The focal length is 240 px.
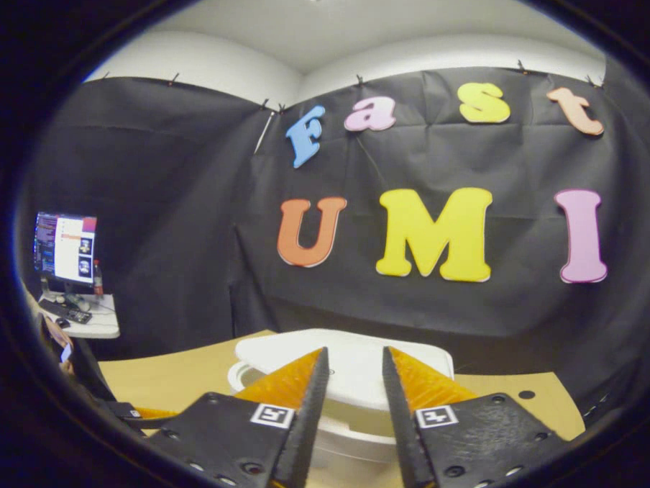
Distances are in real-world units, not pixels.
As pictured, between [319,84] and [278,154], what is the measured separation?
3.620 ft

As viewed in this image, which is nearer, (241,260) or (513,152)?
(513,152)

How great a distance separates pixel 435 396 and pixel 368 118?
1.038 meters

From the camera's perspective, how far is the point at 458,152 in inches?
23.78

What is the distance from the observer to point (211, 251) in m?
1.084

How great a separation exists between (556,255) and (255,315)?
1.272 m

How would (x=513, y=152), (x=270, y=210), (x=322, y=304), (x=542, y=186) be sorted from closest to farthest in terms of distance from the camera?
(x=542, y=186)
(x=513, y=152)
(x=322, y=304)
(x=270, y=210)

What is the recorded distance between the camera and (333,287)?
831 mm

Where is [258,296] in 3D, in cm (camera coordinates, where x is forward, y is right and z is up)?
(107.4, -33.5, -29.0)

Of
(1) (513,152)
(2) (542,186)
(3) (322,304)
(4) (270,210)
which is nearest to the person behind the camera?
(2) (542,186)

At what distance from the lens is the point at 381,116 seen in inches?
31.49

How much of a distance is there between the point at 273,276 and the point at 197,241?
451mm

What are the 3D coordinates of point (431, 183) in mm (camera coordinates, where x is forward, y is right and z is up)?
(651, 335, 223)

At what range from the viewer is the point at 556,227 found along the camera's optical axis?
1.270 ft

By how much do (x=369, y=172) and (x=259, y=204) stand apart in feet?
2.002

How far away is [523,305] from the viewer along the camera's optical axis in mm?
435

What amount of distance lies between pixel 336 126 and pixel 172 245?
3.281 feet

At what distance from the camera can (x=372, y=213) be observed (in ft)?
2.551

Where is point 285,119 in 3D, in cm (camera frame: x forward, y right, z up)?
(119.5, -26.9, 85.8)

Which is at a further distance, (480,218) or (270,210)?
(270,210)

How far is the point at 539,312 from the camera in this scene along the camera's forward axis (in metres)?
0.396

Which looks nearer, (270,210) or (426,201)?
(426,201)

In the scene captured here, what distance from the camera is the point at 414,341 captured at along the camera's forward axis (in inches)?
24.45
